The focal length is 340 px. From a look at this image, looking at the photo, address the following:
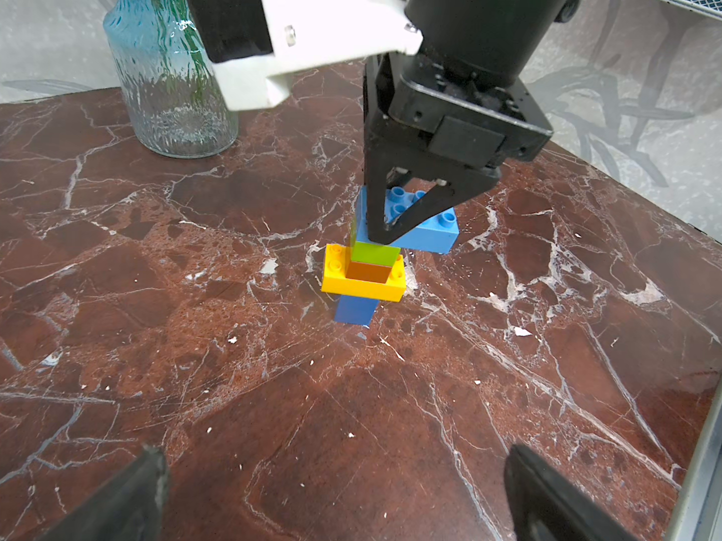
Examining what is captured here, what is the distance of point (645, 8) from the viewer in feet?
1.805

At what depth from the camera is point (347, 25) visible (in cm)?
13.4

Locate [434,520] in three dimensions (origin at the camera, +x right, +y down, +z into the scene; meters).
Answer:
(0.046, 0.151, 0.221)

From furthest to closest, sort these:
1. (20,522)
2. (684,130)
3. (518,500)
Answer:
(684,130) > (20,522) > (518,500)

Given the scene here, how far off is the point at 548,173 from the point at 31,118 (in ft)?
2.288

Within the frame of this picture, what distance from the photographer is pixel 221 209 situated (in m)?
0.348

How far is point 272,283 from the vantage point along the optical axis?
30.4cm

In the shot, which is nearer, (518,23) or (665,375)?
(518,23)

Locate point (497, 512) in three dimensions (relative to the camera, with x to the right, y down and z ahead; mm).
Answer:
(90, 152, 232)

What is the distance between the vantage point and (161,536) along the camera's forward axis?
182 mm

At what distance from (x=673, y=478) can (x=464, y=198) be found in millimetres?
281

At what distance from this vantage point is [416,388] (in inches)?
10.79

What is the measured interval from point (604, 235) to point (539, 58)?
1.272 ft

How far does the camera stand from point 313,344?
276 millimetres

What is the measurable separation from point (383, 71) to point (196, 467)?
23.8 cm

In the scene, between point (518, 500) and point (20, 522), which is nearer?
point (518, 500)

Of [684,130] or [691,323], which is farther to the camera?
[684,130]

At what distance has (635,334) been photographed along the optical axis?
366 millimetres

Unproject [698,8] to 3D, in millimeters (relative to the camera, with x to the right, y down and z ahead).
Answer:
(392, -288, 428)

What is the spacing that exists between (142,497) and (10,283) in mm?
285

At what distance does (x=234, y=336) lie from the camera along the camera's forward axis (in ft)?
0.870

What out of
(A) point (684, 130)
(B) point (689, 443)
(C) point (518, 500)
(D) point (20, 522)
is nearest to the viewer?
(C) point (518, 500)

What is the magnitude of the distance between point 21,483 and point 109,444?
0.045 metres
